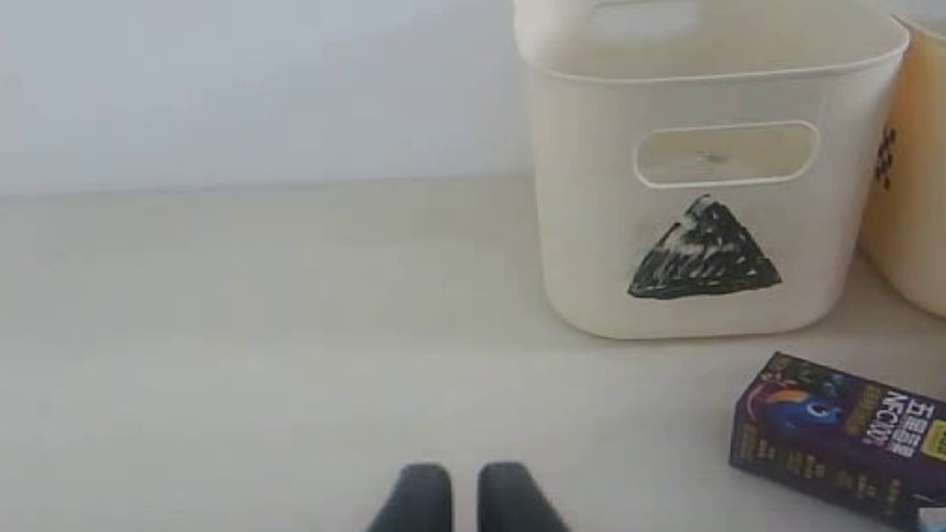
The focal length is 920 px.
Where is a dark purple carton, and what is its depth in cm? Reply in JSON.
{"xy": [881, 450], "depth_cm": 35.7}
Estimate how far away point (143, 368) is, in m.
0.507
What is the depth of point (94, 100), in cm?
68.8
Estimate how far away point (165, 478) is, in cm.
42.6
